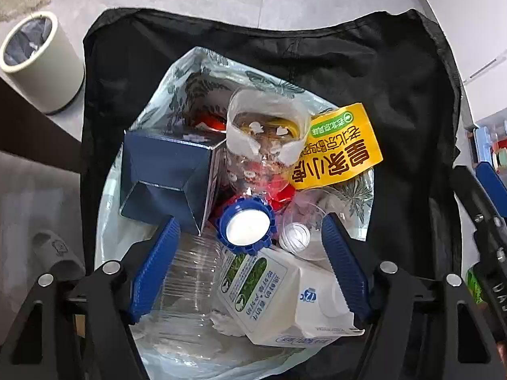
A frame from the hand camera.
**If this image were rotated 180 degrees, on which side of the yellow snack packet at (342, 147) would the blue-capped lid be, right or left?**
Right

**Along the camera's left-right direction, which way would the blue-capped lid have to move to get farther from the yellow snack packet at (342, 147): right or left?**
Left

